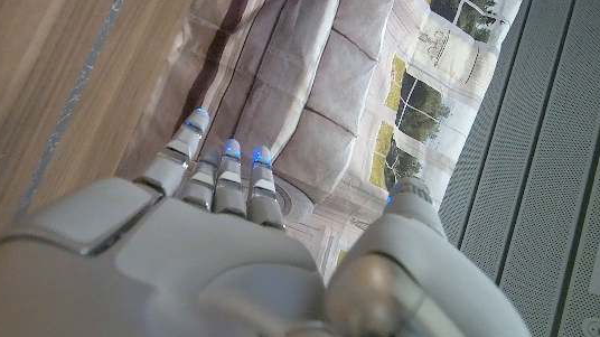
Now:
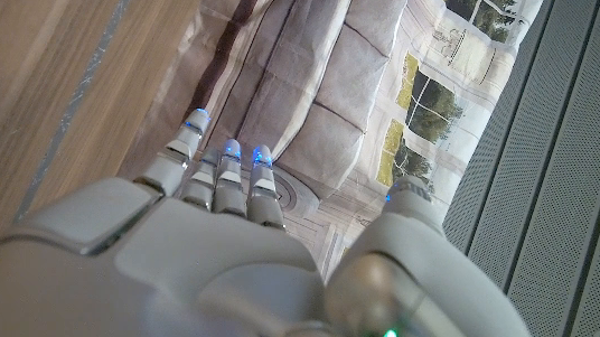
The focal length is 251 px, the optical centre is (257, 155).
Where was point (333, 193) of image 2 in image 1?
[327, 196]
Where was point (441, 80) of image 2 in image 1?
[428, 80]
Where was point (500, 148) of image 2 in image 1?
[487, 143]
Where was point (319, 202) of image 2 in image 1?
[314, 206]
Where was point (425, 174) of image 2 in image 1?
[416, 173]
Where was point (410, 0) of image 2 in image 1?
[395, 4]
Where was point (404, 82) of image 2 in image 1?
[393, 84]
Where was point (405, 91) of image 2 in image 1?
[394, 93]
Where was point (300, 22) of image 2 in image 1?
[289, 29]
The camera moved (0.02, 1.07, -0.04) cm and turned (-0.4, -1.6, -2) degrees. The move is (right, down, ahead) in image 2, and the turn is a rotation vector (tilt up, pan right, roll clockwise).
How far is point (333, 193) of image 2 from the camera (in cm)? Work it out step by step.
Same point in image 1: (327, 196)
Lens distortion: small
Without the rotation = (327, 196) rotated by (0.4, 1.6, 2) degrees = (333, 197)
Parallax in y = 197 - 193 = 4 px, too small to triangulate
Depth by eye ≈ 59.2 cm
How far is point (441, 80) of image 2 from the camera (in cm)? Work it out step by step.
Same point in image 1: (428, 80)
Lens distortion: small
Without the rotation = (428, 80) rotated by (0.4, 1.6, 2) degrees = (441, 83)
Parallax in y = 83 - 80 = 3 px, too small to triangulate
Depth by eye ≈ 70.5 cm
